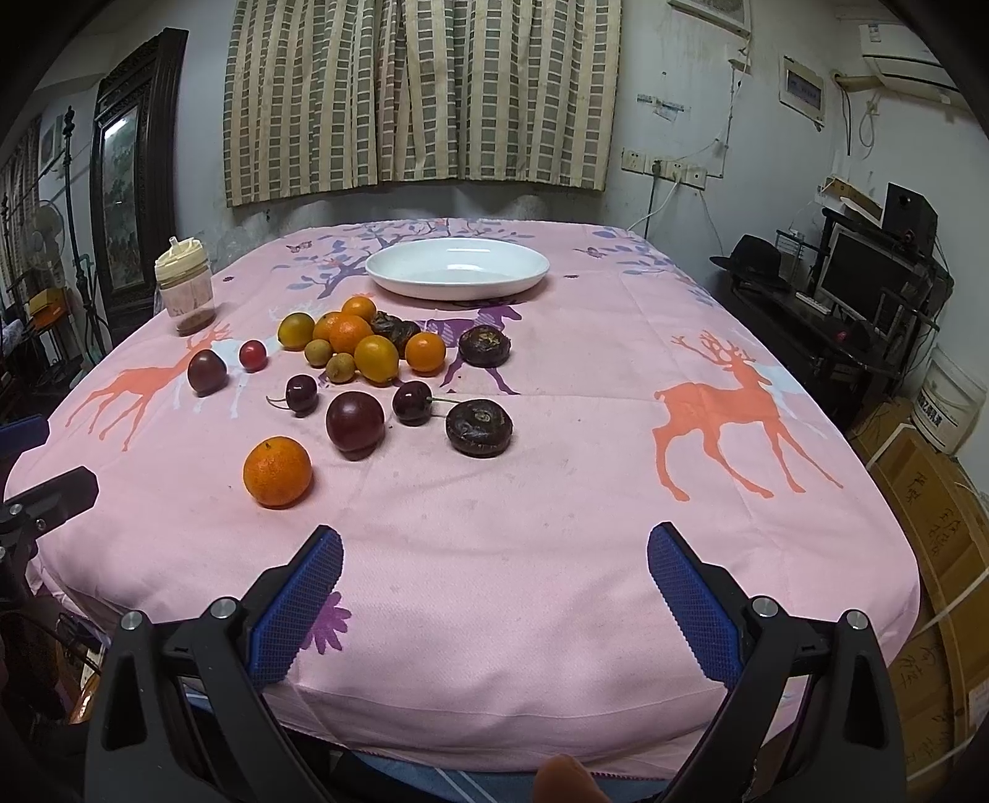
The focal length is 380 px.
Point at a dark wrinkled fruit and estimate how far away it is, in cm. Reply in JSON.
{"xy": [479, 425], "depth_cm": 24.1}
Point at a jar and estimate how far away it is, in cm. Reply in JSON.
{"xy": [186, 307], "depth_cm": 36.6}
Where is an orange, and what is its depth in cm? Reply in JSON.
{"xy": [276, 467], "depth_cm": 18.8}
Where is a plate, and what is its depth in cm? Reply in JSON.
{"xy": [451, 269], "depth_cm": 54.5}
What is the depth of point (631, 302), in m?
0.466
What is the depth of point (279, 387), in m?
0.297
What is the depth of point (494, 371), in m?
0.328
